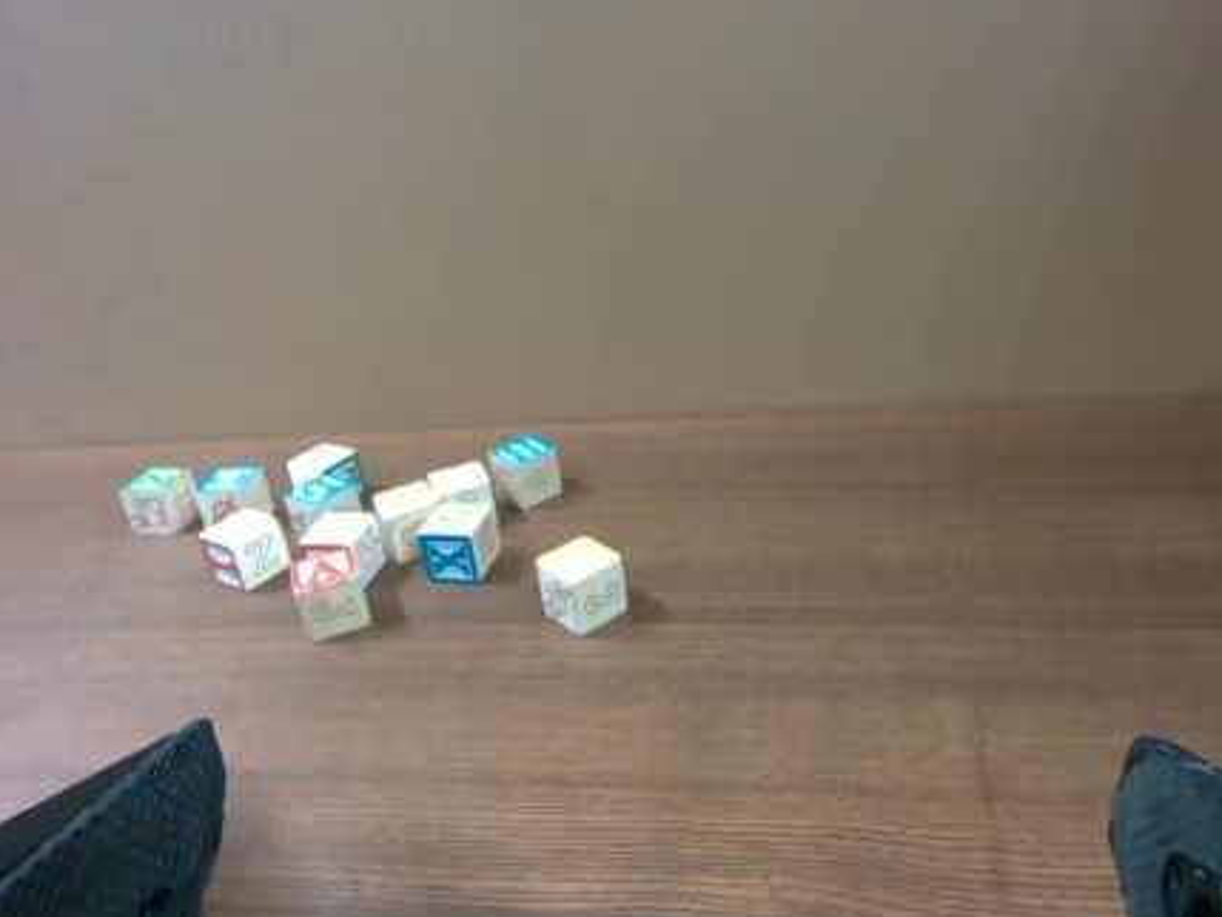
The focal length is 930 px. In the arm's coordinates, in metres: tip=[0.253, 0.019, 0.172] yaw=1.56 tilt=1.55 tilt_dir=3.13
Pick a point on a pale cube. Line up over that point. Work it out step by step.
Pale cube: pixel (403, 505)
Spot straight below the gripper: below the image
Offset right in the image: about -0.156 m
Offset up in the image: about 0.352 m
Image right, in the arm's axes = (cos(yaw), sin(yaw)) = (cos(1.56), sin(1.56)) = (0.011, 1.000)
Image up, in the arm's axes = (-sin(yaw), cos(yaw)) = (-1.000, 0.011)
Move = offset right * image right + offset up * image up = -0.156 * (0.011, 1.000) + 0.352 * (-1.000, 0.011) = (-0.354, -0.152) m
Goal = tip + move = (0.253, 0.019) + (-0.354, -0.152) = (-0.101, -0.133) m
Distance to move = sqrt((-0.354)^2 + (-0.152)^2) = 0.385 m
Lined up to begin with (within 0.02 m)? 0.385 >= 0.02, so no
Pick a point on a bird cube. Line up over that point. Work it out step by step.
Bird cube: pixel (460, 533)
Spot straight below the gripper: below the image
Offset right in the image: about -0.118 m
Offset up in the image: about 0.322 m
Image right, in the arm's axes = (cos(yaw), sin(yaw)) = (cos(1.56), sin(1.56)) = (0.011, 1.000)
Image up, in the arm's axes = (-sin(yaw), cos(yaw)) = (-1.000, 0.011)
Move = offset right * image right + offset up * image up = -0.118 * (0.011, 1.000) + 0.322 * (-1.000, 0.011) = (-0.323, -0.114) m
Goal = tip + move = (0.253, 0.019) + (-0.323, -0.114) = (-0.070, -0.095) m
Distance to move = sqrt((-0.323)^2 + (-0.114)^2) = 0.343 m
Lined up to begin with (within 0.02 m)? 0.343 >= 0.02, so no
